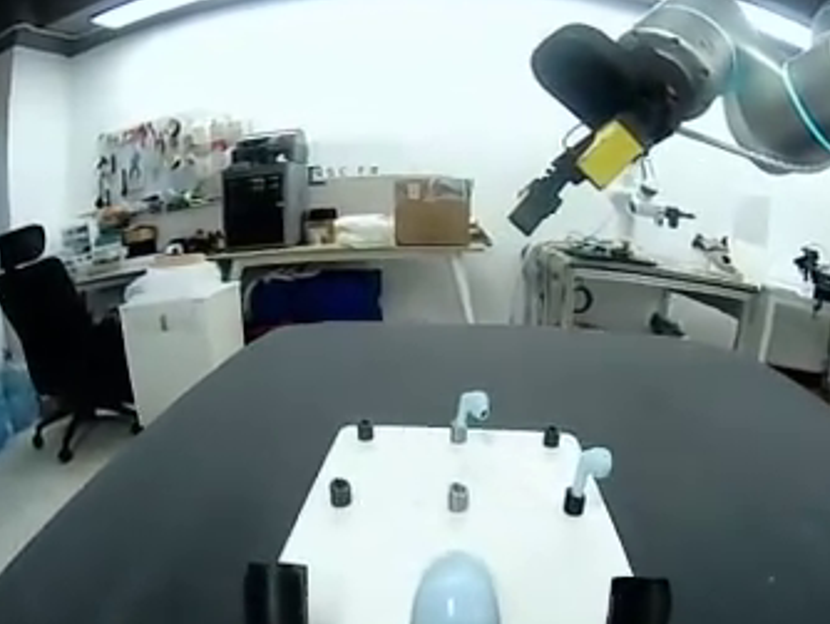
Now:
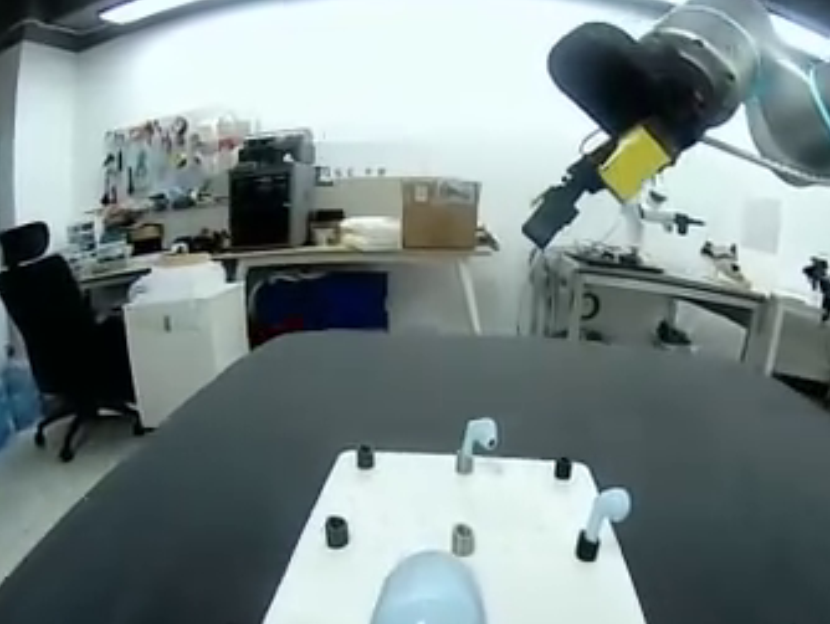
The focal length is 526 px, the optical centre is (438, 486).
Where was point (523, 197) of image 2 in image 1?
[510, 190]
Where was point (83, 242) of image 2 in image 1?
[78, 245]
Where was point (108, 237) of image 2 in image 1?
[103, 239]
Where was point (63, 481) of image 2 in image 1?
[62, 480]
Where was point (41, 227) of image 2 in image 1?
[36, 230]
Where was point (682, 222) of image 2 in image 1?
[672, 215]
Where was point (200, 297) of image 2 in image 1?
[195, 296]
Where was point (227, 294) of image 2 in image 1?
[222, 294]
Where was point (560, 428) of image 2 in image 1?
[549, 402]
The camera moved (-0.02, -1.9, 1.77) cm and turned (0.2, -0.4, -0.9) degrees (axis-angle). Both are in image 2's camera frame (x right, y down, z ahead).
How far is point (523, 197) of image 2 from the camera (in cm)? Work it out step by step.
Match in image 1: (510, 190)
Lens distortion: too large to triangulate
Estimated depth ≈ 264.9 cm
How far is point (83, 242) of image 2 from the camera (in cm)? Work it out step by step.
Match in image 1: (78, 245)
Lens distortion: too large to triangulate
Estimated depth ≈ 261.6 cm
